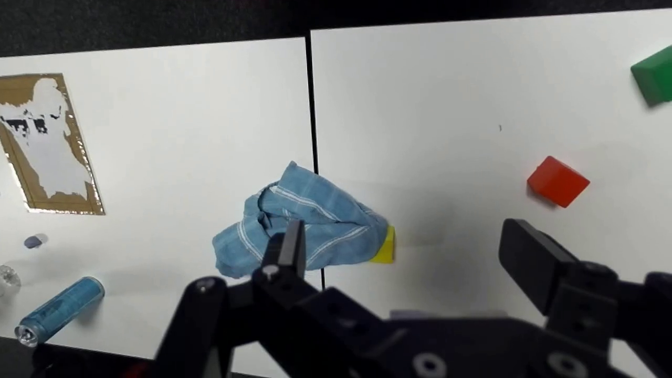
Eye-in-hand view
> How far away from the viewer does the red block located at column 558, row 181 sit?
A) 36.2 cm B) 51.0 cm C) 25.6 cm
B
> Which one is more distant from the lens: point column 262, row 182 or the green block located at column 656, row 76?
A) the green block located at column 656, row 76 B) point column 262, row 182
B
> Measure the green block located at column 656, row 76 to point column 568, row 94, straight line.
A) 3.6 cm B) 5.7 cm C) 14.8 cm D) 9.2 cm
D
> Where along the depth axis is point column 462, row 180, counting from the camera?
A) 93.1 cm B) 58.6 cm C) 23.2 cm D) 36.9 cm
B
> If I'm looking through this camera, how far away is point column 347, row 236?
A) 125.0 cm B) 41.6 cm C) 60.0 cm D) 86.6 cm
C
> Tell me how far into the scene point column 663, row 245 sits, measured from the camera.
A) 27.1 cm B) 55.6 cm
B
> What depth does the camera see point column 586, row 235 at?
A) 97.3 cm B) 57.6 cm
B
> Could you work out the distance between the red block located at column 558, row 181 and point column 347, row 236?
A) 32.1 cm B) 16.0 cm
A
